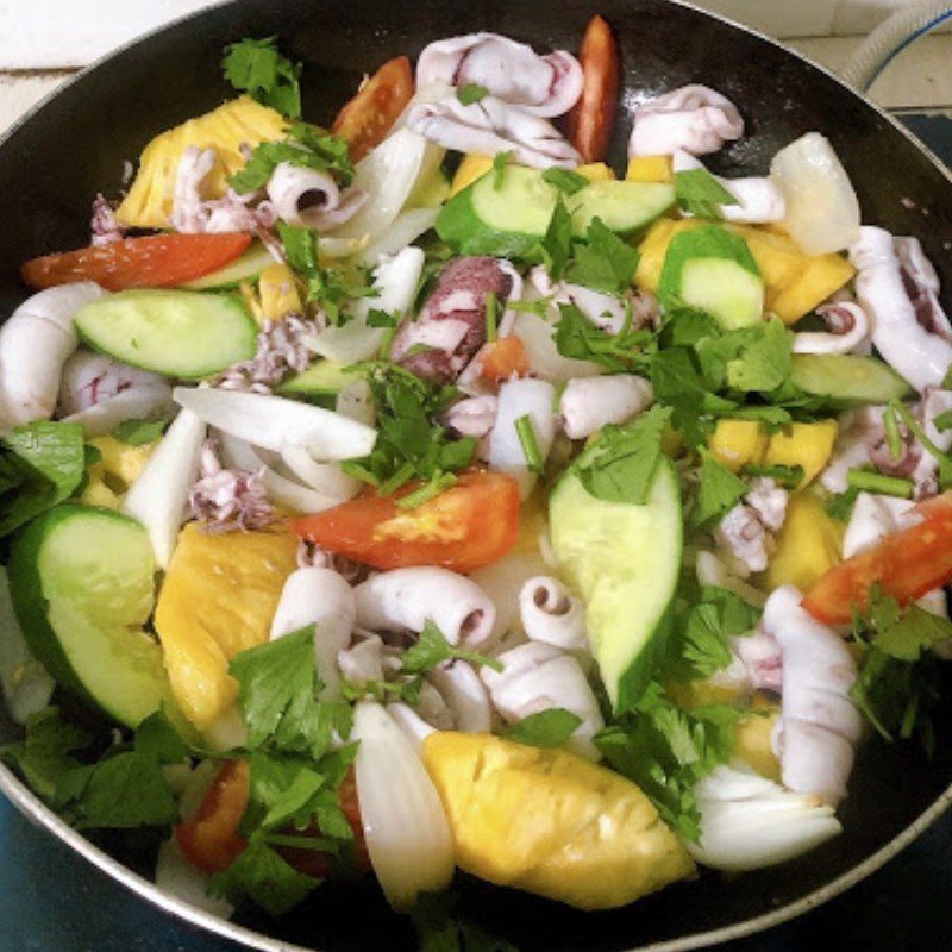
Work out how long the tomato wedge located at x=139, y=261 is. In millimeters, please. 70 millimeters
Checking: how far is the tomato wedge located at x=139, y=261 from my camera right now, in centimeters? 58 centimeters
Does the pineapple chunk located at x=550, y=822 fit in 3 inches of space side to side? Yes
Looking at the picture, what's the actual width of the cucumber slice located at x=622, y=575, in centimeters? 3 centimeters
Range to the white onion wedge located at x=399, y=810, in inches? 18 inches
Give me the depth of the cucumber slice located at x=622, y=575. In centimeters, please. 51 centimeters
